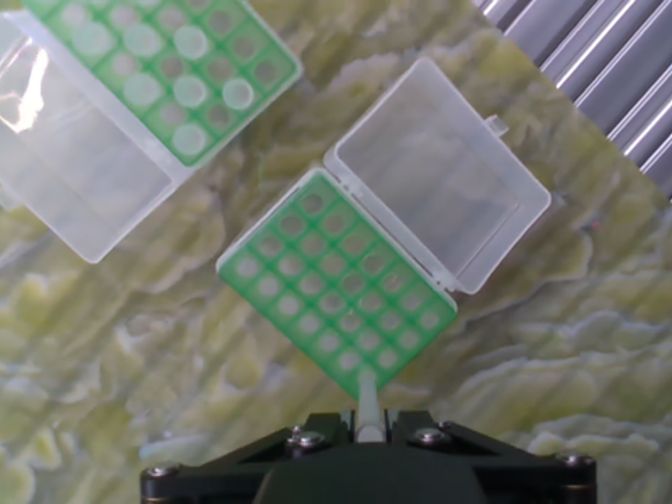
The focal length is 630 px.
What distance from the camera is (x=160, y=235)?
49.8 centimetres

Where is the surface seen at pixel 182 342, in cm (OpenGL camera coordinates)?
(-12.2, -7.2, -51.9)

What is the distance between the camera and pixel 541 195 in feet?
1.341

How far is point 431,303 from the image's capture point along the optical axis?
37.8cm

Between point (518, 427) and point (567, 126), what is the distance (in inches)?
10.29

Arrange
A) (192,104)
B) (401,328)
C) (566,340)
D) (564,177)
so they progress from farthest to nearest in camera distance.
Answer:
(566,340) > (564,177) > (401,328) > (192,104)

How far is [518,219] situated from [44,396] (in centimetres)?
39.5

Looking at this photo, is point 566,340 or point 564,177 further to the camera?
point 566,340

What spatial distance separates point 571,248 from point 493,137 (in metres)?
0.166

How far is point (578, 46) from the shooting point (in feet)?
1.569

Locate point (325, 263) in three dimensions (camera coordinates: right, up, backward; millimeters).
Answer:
(-6, -7, -369)

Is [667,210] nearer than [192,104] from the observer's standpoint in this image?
No

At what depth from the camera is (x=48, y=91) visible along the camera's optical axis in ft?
1.520

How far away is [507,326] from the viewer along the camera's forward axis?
0.526m

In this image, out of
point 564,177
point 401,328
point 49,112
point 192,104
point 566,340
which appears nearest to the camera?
point 192,104

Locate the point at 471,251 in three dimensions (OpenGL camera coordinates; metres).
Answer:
(0.110, 0.001, -0.508)

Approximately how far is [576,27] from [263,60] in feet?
0.880

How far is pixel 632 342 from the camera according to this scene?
21.01 inches

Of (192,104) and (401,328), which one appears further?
(401,328)

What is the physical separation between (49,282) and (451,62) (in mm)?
350

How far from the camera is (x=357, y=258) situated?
14.54 inches

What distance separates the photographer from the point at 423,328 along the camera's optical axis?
381 millimetres

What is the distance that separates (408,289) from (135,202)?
23.1 cm
